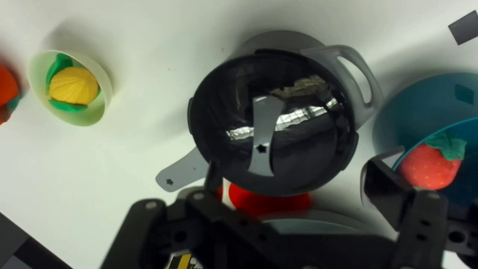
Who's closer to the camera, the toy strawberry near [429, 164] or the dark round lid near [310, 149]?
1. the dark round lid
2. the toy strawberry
1
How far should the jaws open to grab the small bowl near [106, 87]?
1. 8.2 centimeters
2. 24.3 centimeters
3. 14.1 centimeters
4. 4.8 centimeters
1
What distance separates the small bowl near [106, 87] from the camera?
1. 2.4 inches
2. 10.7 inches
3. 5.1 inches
2
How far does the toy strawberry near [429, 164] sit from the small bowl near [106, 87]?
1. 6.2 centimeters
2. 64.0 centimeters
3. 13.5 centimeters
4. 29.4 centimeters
4
